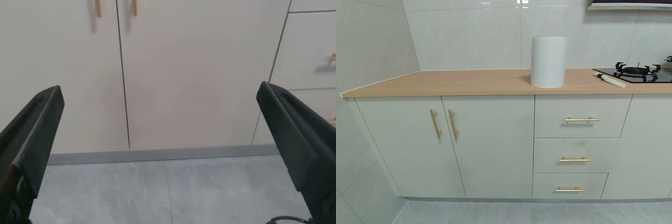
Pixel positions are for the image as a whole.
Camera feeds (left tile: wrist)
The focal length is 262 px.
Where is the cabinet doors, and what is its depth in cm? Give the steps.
Pixel: (208, 52)
Opposite edges: (123, 52), (274, 52)
Span in the image = 274 − 123 = 151 px
True span ≈ 39.0 cm
Depth = focal length × true span / span in the image = 262 × 39.0 / 151 = 67.7 cm
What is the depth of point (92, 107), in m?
0.75
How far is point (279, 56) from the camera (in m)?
0.68
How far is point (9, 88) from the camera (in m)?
0.69
